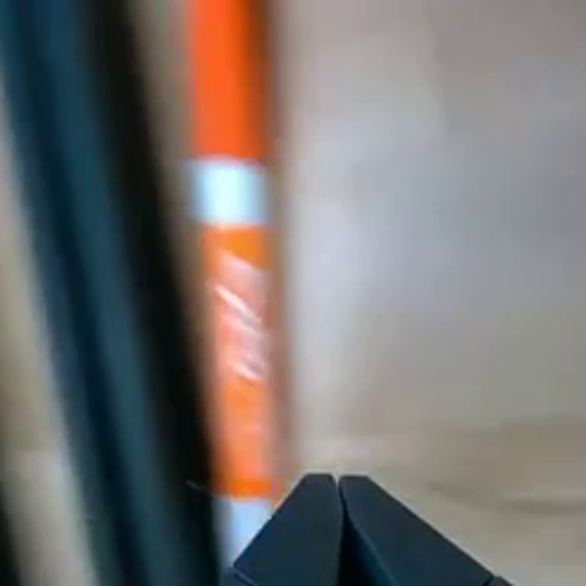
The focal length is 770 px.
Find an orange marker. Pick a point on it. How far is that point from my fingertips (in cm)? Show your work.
Where the fingertips would meet: at (348, 519), depth ≈ 11.0 cm
Orange marker: at (220, 10), depth ≈ 12.7 cm
Forward = object depth - fingertip depth = 12.7 - 11.0 = 1.7 cm
Right of the fingertips ≈ -2.0 cm
Down from the fingertips ≈ -8.1 cm
Total distance = √(forward² + right² + down²) = √(1.7² + (-2.0)² + (-8.1)²) = 8.5 cm
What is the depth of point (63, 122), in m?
0.138
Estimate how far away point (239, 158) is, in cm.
13.1
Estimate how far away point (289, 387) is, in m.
0.139
